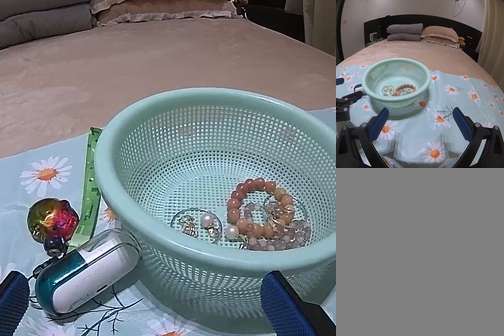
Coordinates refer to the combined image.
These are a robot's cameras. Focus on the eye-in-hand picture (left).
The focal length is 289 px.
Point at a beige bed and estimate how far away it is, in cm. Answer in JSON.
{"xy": [97, 75], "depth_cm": 54.5}
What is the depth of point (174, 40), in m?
0.762
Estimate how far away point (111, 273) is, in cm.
18.7
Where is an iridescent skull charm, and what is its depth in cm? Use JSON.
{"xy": [53, 220], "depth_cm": 23.3}
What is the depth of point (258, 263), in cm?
12.6
